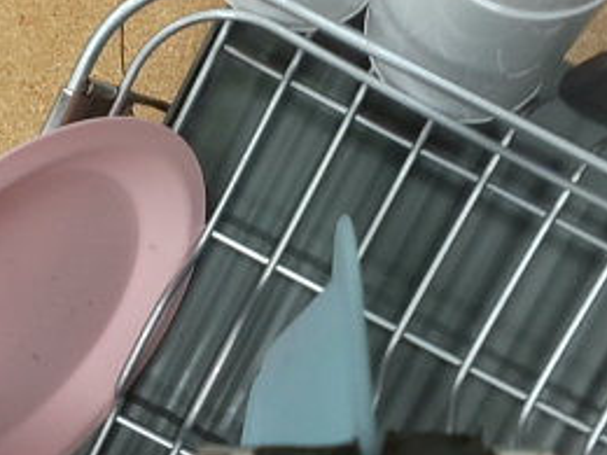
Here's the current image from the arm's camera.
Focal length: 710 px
Could you estimate how far the point at x=426, y=327 is from the camera? I need it in millimeters. Answer in a sentence.
Answer:
In this image, the depth of the point at x=426, y=327 is roughly 323 mm.
Is the distance from the camera to the point at x=80, y=43 smaller than the distance from the camera to the point at x=113, y=141?
Answer:
No.
Say the depth of the point at x=122, y=229. I need it in millimeters. Answer in a sentence.
Answer:
The point at x=122, y=229 appears at a camera distance of 274 mm.
Measure how far the point at x=80, y=43 and the point at x=468, y=243 are from each other. I need it in millimeters. Reply in plain English.
Answer:
Straight-line distance, the point at x=80, y=43 to the point at x=468, y=243: 232 mm.
Estimate the distance from the camera to the point at x=162, y=295. I need it in millimeters. Answer in a sentence.
Answer:
From the lens, the point at x=162, y=295 is about 277 mm away.
Can you estimate how far the point at x=426, y=327 is from the point at x=472, y=271? I need it in millimeters. Answer in a sentence.
Answer:
The straight-line distance between the point at x=472, y=271 and the point at x=426, y=327 is 33 mm.
Tell me the distance between the point at x=122, y=229 and the point at x=113, y=141. I need it in millimeters. Answer in a sentence.
Answer:
The 3D distance between the point at x=122, y=229 and the point at x=113, y=141 comes to 62 mm.
Could you estimate how far the point at x=468, y=243 is from the camera? I need it in millimeters. Answer in a sentence.
Answer:
The image puts the point at x=468, y=243 at a depth of 319 mm.
